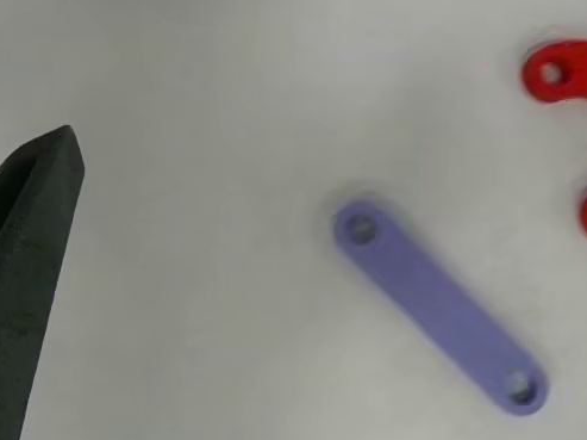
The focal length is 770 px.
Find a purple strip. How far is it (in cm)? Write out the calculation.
Pixel: (441, 305)
Edge pixels: (343, 210), (540, 407)
Span in pixels = sqrt((540 - 343)^2 + (407 - 210)^2) = 279 px
Actual span ≈ 8.8 cm
Depth = focal length * actual span / span in pixels = 770 * 8.8 / 279 = 24.3 cm
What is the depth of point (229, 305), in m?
0.25
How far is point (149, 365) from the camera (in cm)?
24.2
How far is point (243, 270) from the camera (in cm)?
24.9
